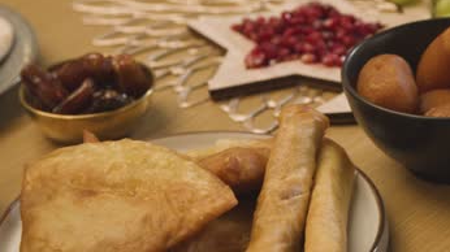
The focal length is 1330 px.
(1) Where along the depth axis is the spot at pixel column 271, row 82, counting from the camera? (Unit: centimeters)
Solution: 96.4 cm.
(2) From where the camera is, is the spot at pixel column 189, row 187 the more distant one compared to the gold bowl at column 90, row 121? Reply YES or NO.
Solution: NO.
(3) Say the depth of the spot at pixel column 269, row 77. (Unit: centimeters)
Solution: 96.1 cm.
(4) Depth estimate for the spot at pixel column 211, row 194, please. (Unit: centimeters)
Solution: 71.7 cm.
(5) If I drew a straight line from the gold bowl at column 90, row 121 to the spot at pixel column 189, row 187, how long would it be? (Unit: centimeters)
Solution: 18.1 cm.
